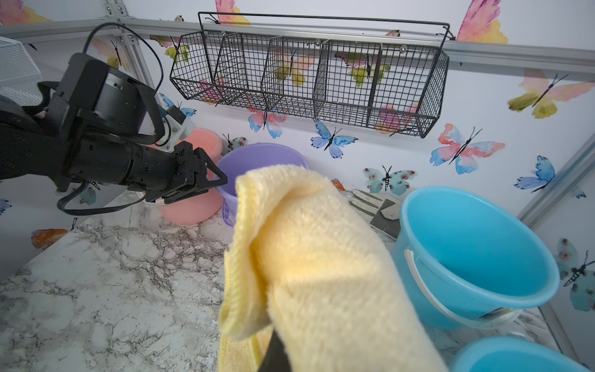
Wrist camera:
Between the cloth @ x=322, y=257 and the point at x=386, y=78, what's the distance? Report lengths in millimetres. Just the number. 530
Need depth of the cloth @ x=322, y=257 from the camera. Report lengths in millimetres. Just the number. 59
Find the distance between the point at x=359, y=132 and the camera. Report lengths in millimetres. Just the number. 586
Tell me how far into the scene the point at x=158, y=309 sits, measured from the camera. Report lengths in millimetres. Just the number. 410
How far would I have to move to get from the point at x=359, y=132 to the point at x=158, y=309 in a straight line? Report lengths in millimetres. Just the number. 605
